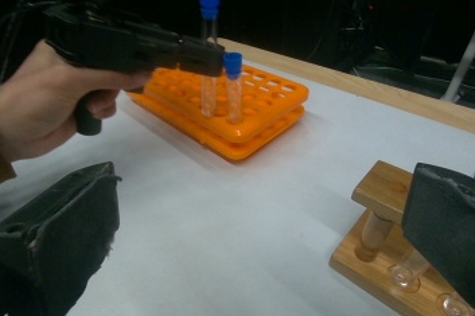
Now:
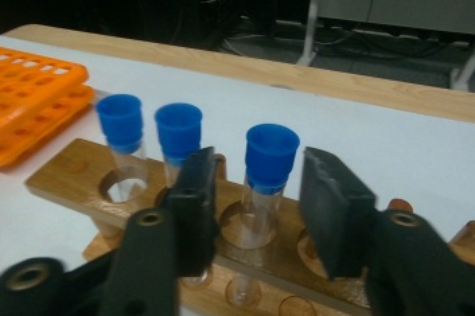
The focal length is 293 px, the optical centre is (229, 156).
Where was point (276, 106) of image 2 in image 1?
out of view
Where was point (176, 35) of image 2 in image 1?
[310, 58]
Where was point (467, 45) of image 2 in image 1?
out of view
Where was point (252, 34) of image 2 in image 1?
[384, 66]
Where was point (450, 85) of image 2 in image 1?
out of view
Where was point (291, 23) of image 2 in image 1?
[432, 60]
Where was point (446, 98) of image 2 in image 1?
out of view
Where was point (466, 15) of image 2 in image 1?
out of view
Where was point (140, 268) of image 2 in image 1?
on the gripper
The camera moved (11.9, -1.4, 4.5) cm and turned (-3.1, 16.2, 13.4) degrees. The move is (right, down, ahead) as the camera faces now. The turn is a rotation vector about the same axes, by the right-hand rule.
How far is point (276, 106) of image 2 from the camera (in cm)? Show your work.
Same point in image 1: out of view, so can't triangulate
Depth by eye ≈ 31.2 cm
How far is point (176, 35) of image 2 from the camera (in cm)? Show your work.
Same point in image 1: (310, 58)
Lens distortion: small
Without the rotation = (310, 58) rotated by (3.1, -16.2, -13.4) degrees = (200, 36)
Parallax in x = 200 − 176 = 24 px
Pixels from centre = 200 − 229 = -29 px
Depth = (focal length × move right − pixels from centre × move ahead) ÷ parallax = (293 × 11.9 − (-29) × 4.5) ÷ 24 = (3486.7 − (-130.5)) ÷ 24 = 3617.2 ÷ 24 = 150.7 cm
